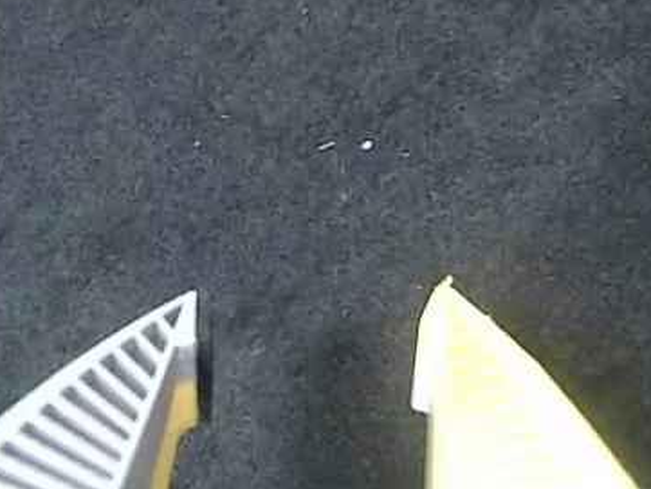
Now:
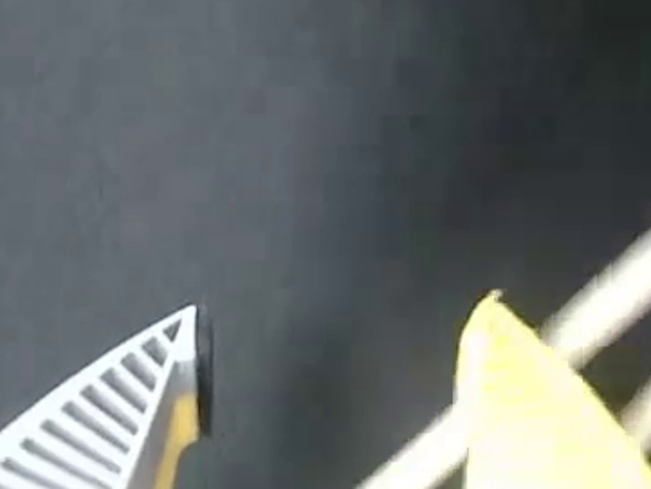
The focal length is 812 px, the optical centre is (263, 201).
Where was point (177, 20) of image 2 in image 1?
out of view
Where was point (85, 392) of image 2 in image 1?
on the gripper
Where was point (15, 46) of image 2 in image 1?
out of view
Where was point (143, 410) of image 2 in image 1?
on the gripper
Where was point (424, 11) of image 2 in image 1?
out of view
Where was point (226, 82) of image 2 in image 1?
out of view
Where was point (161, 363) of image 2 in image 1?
on the gripper
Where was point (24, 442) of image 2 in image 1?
on the gripper
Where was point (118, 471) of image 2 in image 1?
on the gripper
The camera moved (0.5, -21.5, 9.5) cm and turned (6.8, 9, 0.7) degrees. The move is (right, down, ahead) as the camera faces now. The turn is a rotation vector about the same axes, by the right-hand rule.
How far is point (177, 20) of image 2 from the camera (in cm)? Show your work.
Same point in image 1: out of view, so can't triangulate
Estimated depth ≈ 17.3 cm
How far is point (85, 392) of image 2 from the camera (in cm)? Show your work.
Same point in image 1: it moves with the camera, so can't triangulate
Estimated depth ≈ 10.5 cm
